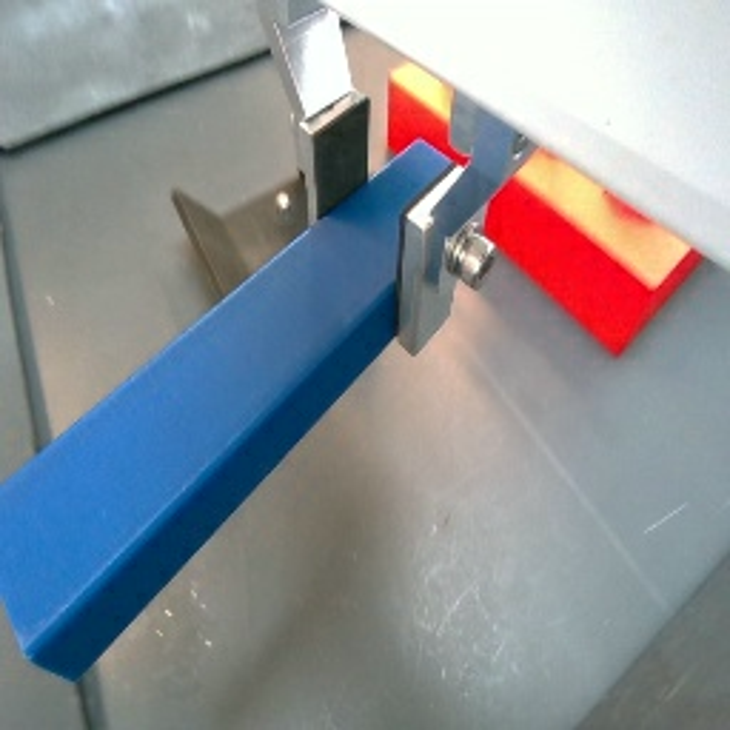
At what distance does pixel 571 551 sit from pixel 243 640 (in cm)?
16.9

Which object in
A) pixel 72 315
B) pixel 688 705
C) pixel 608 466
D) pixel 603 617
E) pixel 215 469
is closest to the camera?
pixel 215 469

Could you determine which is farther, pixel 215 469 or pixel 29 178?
pixel 29 178

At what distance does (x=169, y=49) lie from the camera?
1.429 feet

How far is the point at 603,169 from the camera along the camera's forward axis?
58 mm

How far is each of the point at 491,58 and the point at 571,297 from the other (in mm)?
263

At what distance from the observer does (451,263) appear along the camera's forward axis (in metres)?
0.114

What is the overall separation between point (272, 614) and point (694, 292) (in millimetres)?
322

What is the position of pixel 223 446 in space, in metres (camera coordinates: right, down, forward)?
(-0.031, 0.014, 0.103)

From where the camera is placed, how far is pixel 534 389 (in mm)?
277

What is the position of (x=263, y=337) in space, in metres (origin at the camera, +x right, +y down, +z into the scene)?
(-0.025, -0.005, 0.118)

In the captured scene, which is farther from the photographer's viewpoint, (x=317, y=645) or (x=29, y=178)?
(x=29, y=178)

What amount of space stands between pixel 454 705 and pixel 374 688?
3.6 cm

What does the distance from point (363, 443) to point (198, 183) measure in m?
0.234

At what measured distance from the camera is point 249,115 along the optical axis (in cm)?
42.3

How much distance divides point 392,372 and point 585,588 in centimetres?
13.8

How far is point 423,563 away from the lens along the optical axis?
0.750 ft

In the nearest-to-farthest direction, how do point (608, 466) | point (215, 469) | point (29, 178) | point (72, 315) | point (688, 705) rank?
point (215, 469)
point (688, 705)
point (608, 466)
point (72, 315)
point (29, 178)

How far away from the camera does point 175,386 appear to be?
11.0 cm

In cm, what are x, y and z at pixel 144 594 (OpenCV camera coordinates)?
(-4.8, 3.9, 9.9)

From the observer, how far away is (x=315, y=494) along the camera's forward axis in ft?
0.811

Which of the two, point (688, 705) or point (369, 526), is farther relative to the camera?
point (369, 526)

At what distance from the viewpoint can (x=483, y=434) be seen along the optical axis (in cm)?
26.2
